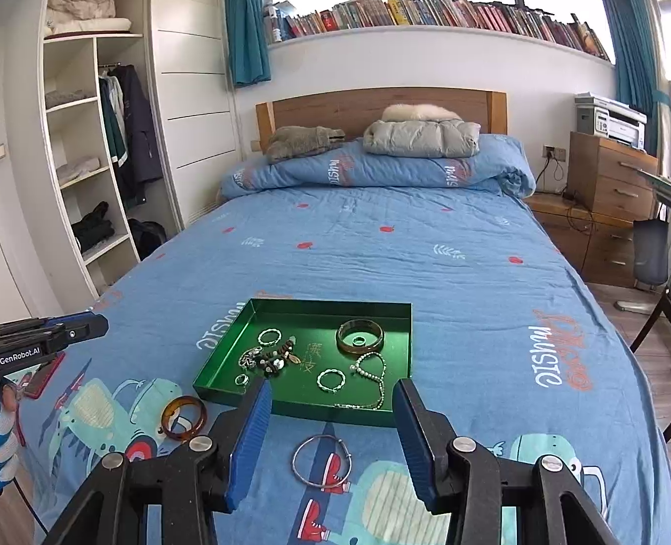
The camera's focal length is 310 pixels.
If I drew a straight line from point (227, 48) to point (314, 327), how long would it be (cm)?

Approximately 225.3 cm.

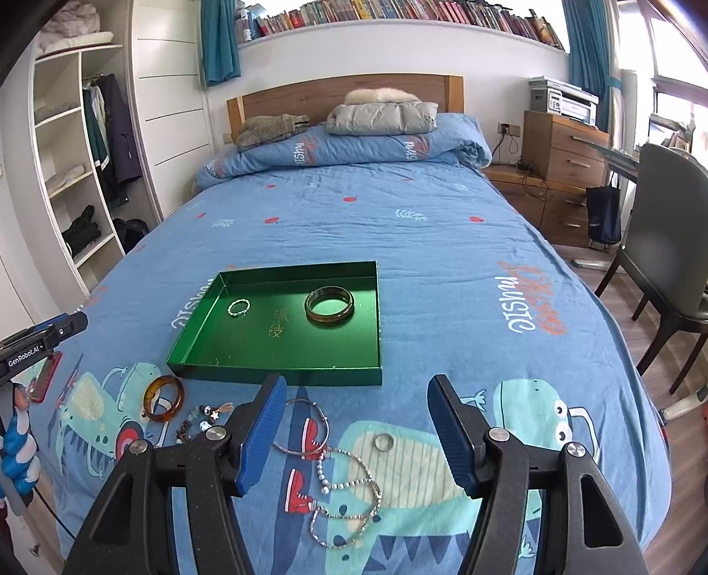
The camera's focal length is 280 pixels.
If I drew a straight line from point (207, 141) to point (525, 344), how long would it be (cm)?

Approximately 226.8 cm.

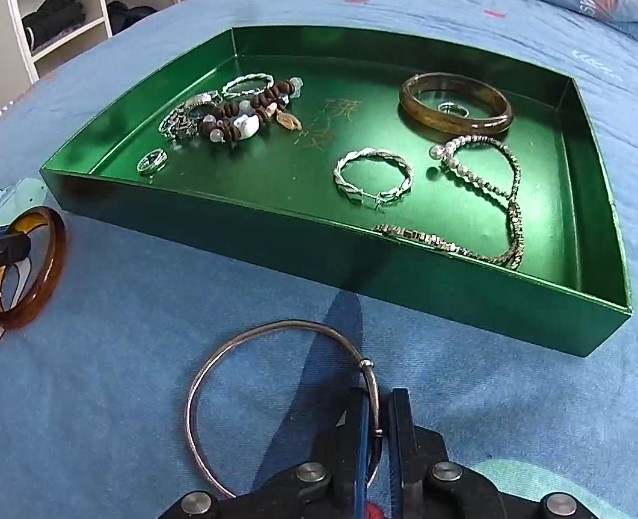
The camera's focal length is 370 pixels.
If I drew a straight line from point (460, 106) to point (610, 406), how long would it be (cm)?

Approximately 20.4 cm.

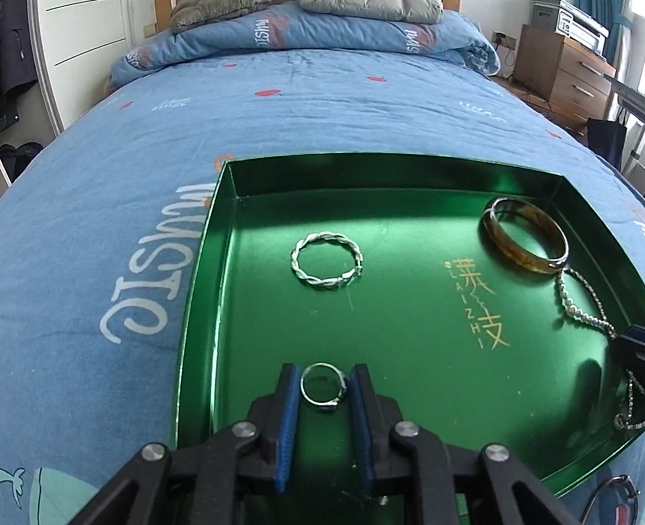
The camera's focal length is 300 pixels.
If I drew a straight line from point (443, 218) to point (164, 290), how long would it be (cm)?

Approximately 19.1 cm.

